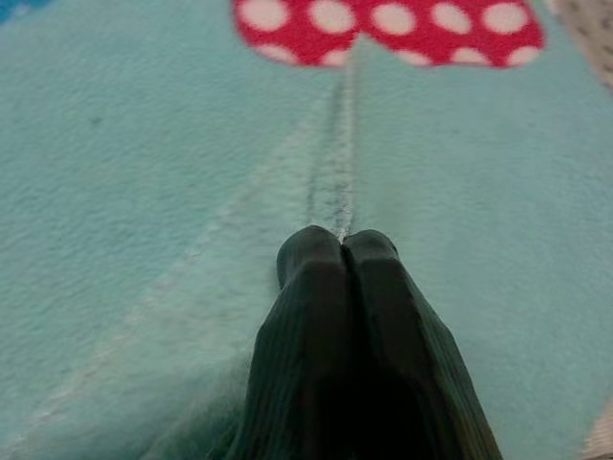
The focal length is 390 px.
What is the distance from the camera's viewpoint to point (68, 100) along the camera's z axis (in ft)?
0.332

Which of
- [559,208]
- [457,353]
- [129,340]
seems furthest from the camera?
[559,208]

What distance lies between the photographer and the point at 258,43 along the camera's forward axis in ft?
0.394

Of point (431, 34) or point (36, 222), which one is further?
point (431, 34)

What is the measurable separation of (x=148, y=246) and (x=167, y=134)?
3.2 cm

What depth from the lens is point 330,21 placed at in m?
0.128

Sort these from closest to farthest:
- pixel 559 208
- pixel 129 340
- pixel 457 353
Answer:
pixel 457 353 < pixel 129 340 < pixel 559 208

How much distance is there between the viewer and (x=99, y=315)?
0.090 metres

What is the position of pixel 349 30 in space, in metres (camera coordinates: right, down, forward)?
(0.014, -0.065, 0.128)

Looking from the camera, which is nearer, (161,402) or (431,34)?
(161,402)

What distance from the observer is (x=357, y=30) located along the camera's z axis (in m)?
0.129

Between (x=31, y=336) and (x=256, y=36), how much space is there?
0.329 feet

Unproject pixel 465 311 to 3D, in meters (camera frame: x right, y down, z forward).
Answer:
(0.045, 0.024, 0.112)

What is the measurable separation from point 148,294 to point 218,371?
0.025 metres

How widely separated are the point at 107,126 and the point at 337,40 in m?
0.074

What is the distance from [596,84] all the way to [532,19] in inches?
1.45

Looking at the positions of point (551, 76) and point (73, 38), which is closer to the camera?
point (73, 38)

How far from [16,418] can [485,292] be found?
11.7cm

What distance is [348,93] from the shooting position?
0.122 metres

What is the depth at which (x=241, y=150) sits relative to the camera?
0.362 feet

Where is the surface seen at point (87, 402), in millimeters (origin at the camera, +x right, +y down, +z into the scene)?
(-46, 37, 84)

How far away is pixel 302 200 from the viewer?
10.8 cm

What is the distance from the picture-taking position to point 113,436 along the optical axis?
0.082m
